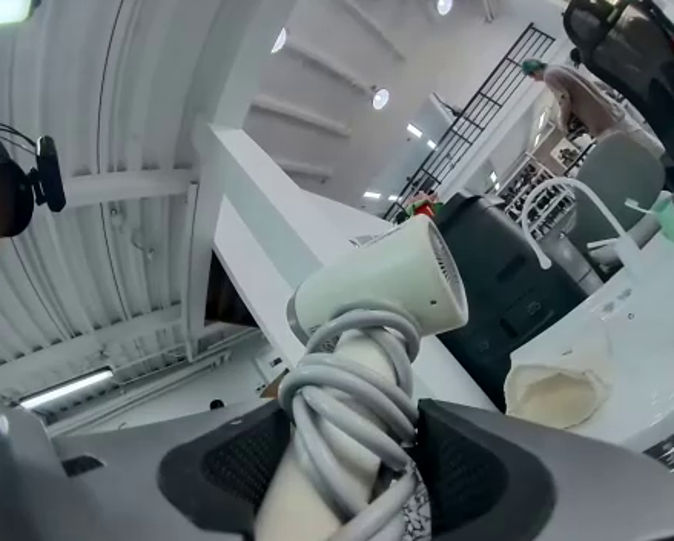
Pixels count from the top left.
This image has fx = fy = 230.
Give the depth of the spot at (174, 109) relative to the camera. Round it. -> 124 centimeters.
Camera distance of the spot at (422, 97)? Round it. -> 507 centimeters.
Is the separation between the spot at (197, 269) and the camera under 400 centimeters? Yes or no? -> Yes.
